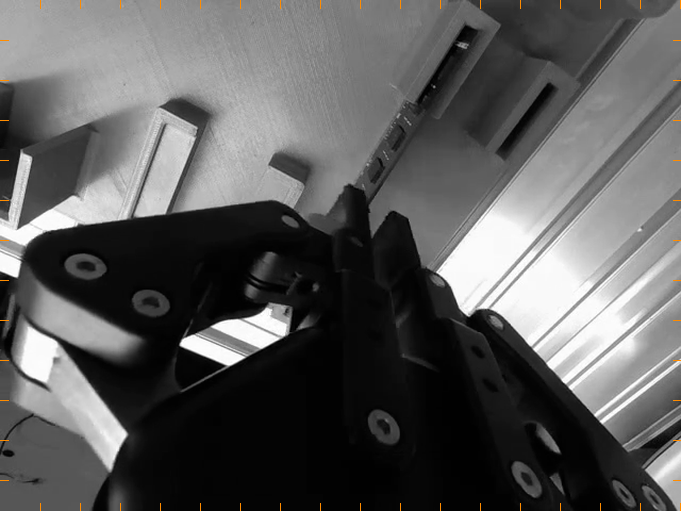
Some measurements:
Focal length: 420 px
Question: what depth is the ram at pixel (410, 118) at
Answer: 156 mm

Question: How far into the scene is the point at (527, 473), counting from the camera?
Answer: 67 mm

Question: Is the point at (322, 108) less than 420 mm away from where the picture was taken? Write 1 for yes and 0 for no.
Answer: 1

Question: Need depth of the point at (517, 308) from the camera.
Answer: 225 mm

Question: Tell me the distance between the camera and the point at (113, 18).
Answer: 155 mm

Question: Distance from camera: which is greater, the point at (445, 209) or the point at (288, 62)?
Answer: the point at (445, 209)

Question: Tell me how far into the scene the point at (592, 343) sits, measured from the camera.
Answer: 237 mm

